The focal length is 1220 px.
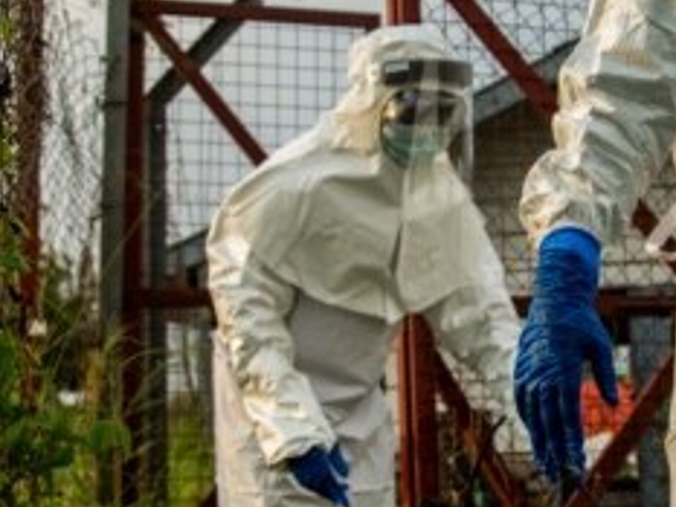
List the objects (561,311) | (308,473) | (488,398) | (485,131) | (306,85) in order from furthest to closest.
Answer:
(485,131), (306,85), (488,398), (308,473), (561,311)

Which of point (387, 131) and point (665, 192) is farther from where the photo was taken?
point (665, 192)

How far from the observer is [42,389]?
229 centimetres

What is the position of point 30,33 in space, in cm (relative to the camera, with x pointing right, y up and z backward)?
(-64, 46, -254)

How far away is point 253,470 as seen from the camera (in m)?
3.58

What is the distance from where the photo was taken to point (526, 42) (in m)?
4.58

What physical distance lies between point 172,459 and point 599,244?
3.14 metres

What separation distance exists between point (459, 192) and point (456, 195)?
0.02 m

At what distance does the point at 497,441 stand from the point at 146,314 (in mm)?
1565

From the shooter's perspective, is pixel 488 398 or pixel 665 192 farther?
pixel 665 192

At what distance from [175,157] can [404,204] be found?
1694 millimetres

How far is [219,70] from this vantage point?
509 centimetres

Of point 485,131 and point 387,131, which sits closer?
point 387,131

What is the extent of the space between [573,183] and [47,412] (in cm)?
94

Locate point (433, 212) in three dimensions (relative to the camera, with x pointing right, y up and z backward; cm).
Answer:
(30, 13, -376)

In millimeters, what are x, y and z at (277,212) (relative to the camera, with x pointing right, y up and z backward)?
(-178, 122, -3606)

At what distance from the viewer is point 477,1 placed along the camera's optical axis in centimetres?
439

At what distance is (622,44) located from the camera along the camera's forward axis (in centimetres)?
210

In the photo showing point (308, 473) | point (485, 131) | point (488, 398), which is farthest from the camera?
point (485, 131)

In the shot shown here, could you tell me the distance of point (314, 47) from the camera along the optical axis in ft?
17.1

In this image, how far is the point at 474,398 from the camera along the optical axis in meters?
5.80

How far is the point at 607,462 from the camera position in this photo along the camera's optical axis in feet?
14.1

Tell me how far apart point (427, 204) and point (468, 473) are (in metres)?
1.08
